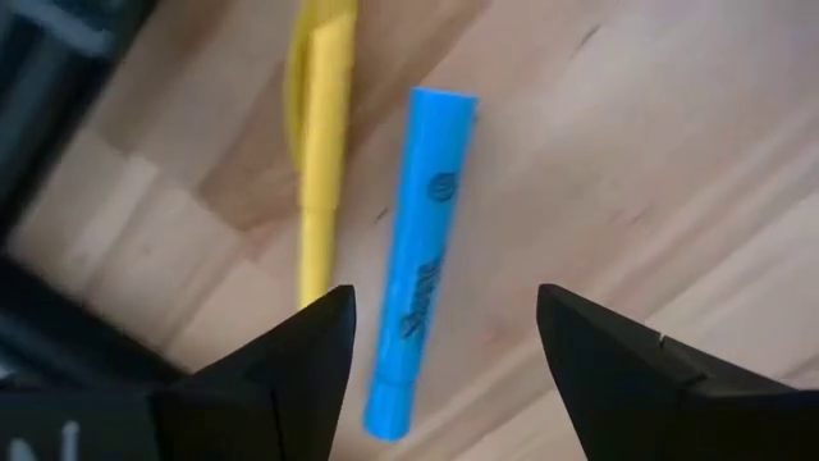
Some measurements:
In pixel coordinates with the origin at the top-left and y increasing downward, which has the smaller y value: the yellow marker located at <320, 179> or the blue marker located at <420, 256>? The yellow marker
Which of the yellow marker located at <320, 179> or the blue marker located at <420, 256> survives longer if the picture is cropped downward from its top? The blue marker
